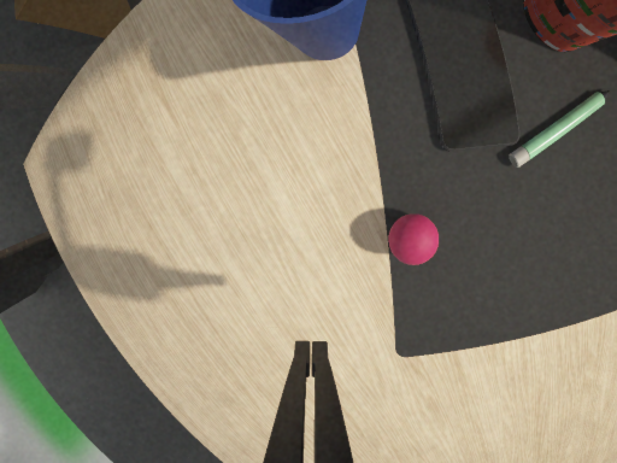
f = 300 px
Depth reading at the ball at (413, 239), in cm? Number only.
20.3
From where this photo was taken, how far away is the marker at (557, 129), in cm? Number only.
17.6
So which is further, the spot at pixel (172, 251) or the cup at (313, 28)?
spot at pixel (172, 251)
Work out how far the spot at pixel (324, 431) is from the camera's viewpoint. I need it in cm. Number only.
10.3
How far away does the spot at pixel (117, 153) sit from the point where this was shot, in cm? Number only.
27.3
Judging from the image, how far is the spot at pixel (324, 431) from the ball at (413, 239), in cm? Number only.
14.3
